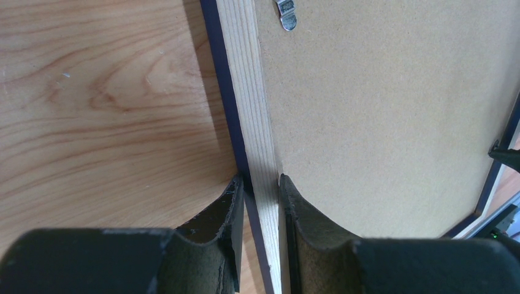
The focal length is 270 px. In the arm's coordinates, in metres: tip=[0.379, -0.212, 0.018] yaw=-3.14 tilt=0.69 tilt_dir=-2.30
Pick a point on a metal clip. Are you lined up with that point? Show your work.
Metal clip: at (287, 24)
Going straight down, the gripper lands at: (262, 180)
Offset right in the image: about 0.014 m
Offset up in the image: about 0.080 m
Image right, in the arm's axes = (cos(yaw), sin(yaw)) = (cos(-3.14), sin(-3.14)) = (-1.000, -0.002)
Image up, in the arm's axes = (-sin(yaw), cos(yaw)) = (0.002, -1.000)
Move = offset right * image right + offset up * image up = 0.014 * (-1.000, -0.002) + 0.080 * (0.002, -1.000) = (-0.014, -0.080) m
New position = tip + move = (0.379, -0.212) + (-0.014, -0.080) = (0.365, -0.292) m
Distance to move = sqrt((-0.014)^2 + (-0.080)^2) = 0.081 m
Lined up (within 0.02 m)? 0.081 >= 0.02, so no
